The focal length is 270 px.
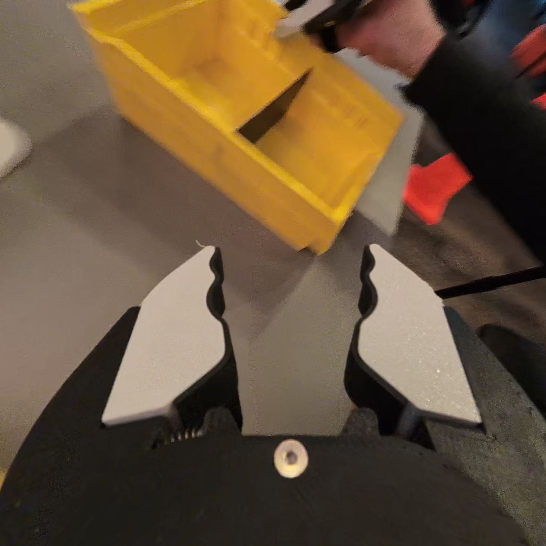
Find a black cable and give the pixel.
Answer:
(489, 282)

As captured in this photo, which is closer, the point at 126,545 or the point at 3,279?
the point at 126,545

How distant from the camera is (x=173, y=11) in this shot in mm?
305

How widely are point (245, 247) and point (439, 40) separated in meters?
0.31

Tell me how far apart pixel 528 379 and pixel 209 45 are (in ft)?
1.95

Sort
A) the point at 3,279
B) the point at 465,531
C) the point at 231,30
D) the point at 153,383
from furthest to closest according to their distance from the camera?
1. the point at 231,30
2. the point at 3,279
3. the point at 153,383
4. the point at 465,531

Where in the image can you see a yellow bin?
[248,111]

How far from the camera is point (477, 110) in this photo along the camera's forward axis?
28.5 centimetres

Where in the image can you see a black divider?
(273, 114)

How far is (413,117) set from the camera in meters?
0.54

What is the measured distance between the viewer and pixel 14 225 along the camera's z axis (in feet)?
0.87

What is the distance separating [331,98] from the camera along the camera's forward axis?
36.3 cm

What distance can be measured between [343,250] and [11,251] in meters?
0.34

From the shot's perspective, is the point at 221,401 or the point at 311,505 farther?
the point at 221,401

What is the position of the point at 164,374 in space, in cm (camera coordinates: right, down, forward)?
(-2.6, 2.5, 7.0)

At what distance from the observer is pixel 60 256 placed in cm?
26.7

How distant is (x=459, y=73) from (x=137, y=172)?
369 millimetres

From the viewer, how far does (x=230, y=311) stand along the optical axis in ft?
0.98

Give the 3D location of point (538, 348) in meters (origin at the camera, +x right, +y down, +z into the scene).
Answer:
(0.338, 0.095, 0.324)

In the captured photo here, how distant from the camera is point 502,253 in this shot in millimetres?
1644
